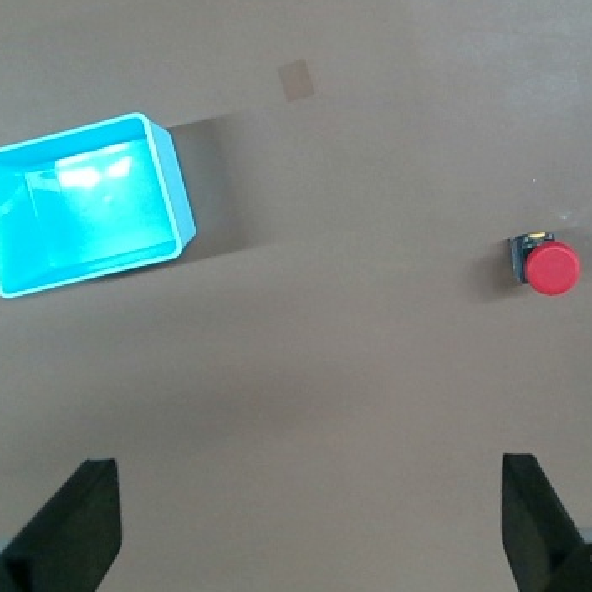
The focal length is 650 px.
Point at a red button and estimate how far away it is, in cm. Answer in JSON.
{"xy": [552, 265], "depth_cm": 46.0}
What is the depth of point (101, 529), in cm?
14.0
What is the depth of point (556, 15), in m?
0.515
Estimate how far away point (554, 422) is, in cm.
54.9
